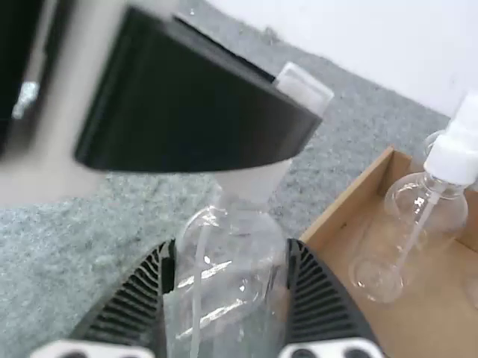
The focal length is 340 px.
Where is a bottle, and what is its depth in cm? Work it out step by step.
Position in the image: (226, 302)
Edges: (176, 257), (285, 260)
Size in the image = sqrt((285 - 176)**2 + (260 - 257)**2) = 109 px
True size ~ 4.1 cm
Depth = focal length * true size / size in the image = 340 * 4.1 / 109 = 12.8 cm
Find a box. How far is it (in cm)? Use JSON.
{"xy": [432, 321], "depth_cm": 22.7}
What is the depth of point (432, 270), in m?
0.253
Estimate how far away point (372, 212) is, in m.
0.282
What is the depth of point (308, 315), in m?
0.090
